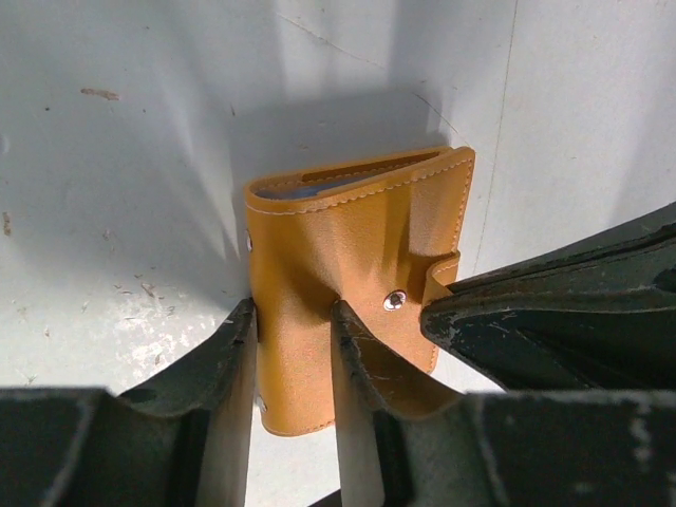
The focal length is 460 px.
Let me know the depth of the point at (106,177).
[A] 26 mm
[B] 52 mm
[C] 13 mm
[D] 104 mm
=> [D] 104 mm
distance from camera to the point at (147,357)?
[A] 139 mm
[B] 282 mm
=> [A] 139 mm
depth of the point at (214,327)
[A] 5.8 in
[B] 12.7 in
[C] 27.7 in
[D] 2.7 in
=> [A] 5.8 in
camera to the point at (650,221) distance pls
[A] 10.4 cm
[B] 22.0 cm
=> [A] 10.4 cm
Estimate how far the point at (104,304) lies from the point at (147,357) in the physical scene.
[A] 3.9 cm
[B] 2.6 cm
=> [B] 2.6 cm
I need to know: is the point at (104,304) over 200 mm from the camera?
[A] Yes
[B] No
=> [B] No
